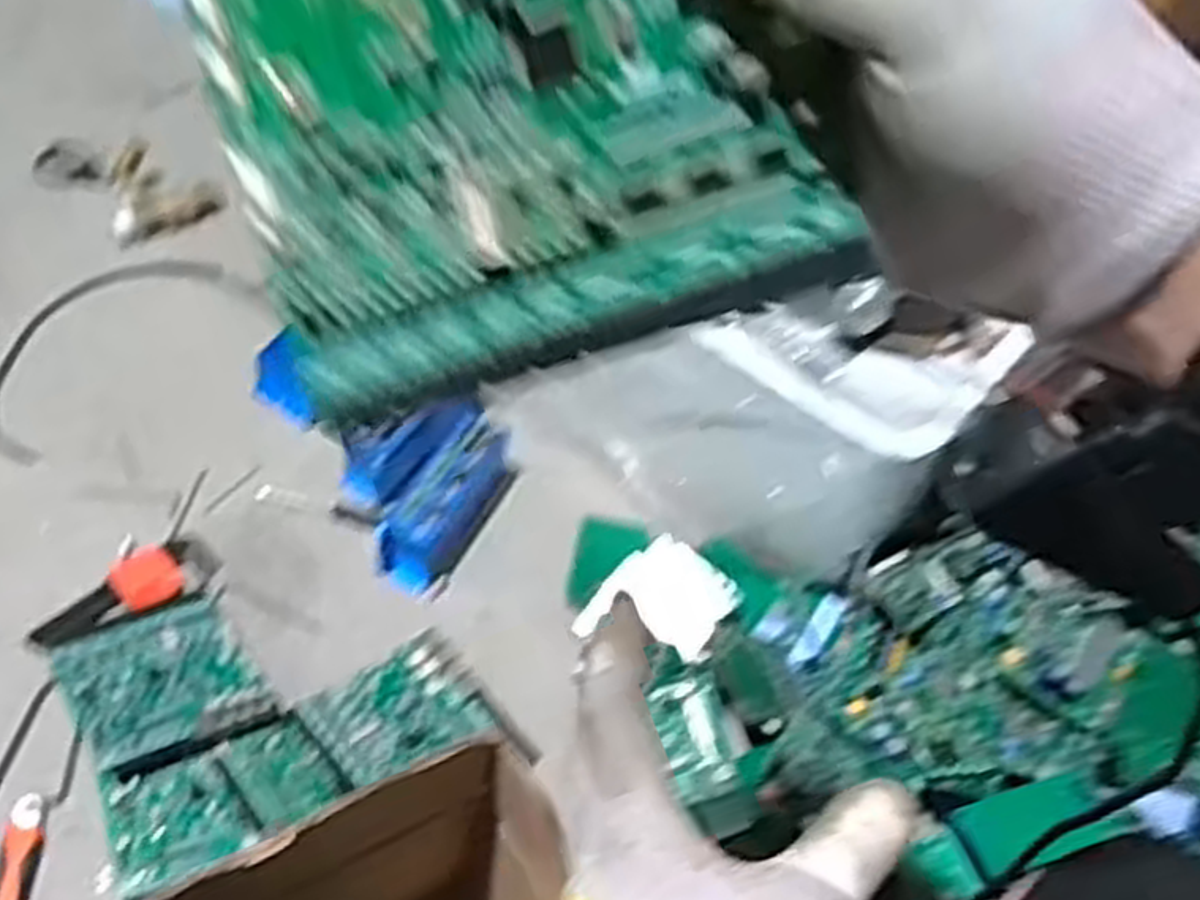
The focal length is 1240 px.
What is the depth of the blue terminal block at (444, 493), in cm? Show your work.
Edge pixels: (505, 437), (382, 575)
Actual span ~ 17.0 cm
Span in pixels = sqrt((505 - 382)**2 + (575 - 437)**2) = 185 px
Distance from the camera = focal length * actual span / span in pixels = 1240 * 17.0 / 185 = 113.9 cm
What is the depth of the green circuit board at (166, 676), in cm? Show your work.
Edge pixels: (71, 723), (247, 652)
Actual span ~ 15.8 cm
Span in pixels = sqrt((247 - 71)**2 + (723 - 652)**2) = 190 px
Distance from the camera = focal length * actual span / span in pixels = 1240 * 15.8 / 190 = 103.1 cm
